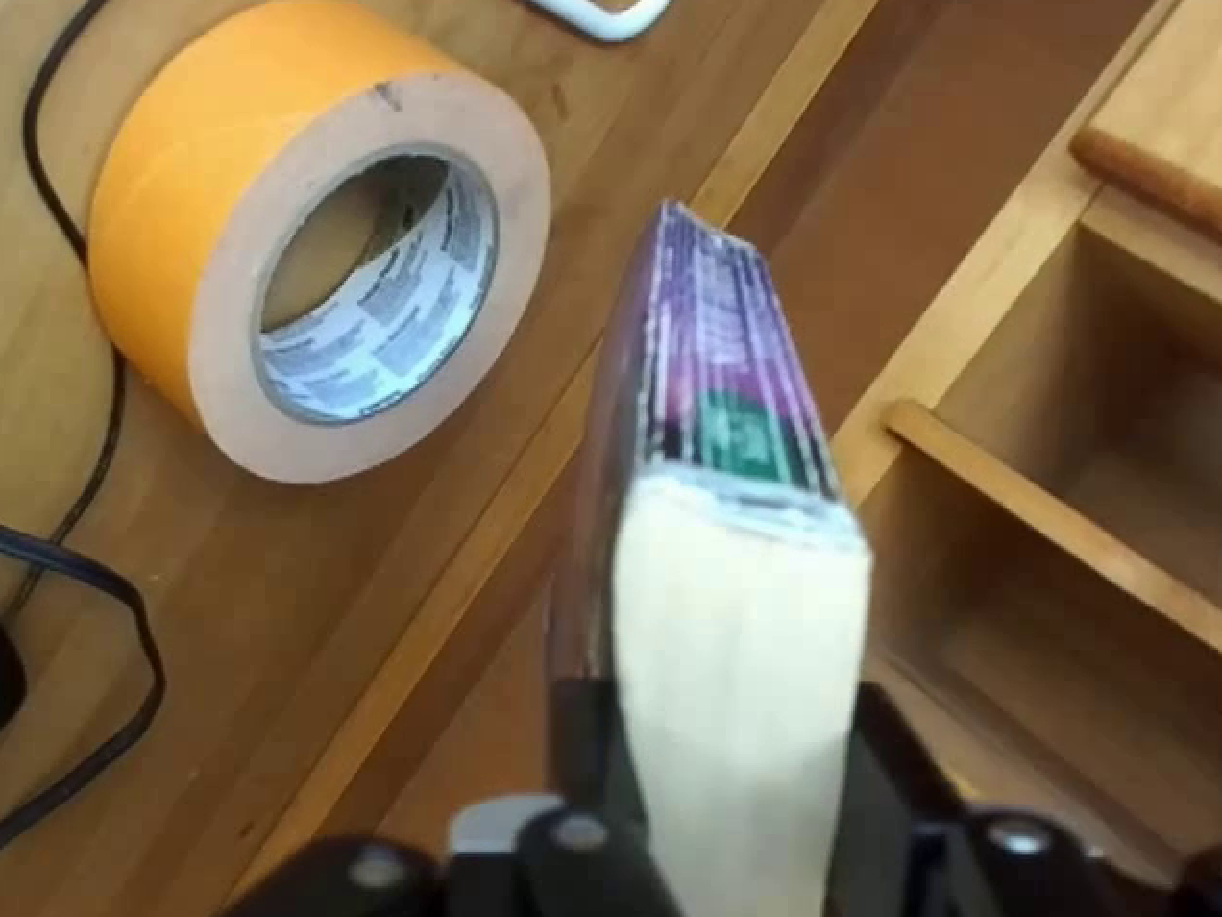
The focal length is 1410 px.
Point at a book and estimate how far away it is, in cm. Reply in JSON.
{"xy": [740, 623], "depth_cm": 16.5}
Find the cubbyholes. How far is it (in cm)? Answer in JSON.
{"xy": [1221, 631], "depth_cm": 33.1}
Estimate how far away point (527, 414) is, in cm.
53.0
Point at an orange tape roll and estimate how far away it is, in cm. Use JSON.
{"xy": [241, 181], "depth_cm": 32.2}
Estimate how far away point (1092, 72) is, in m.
0.478
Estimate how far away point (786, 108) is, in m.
0.495
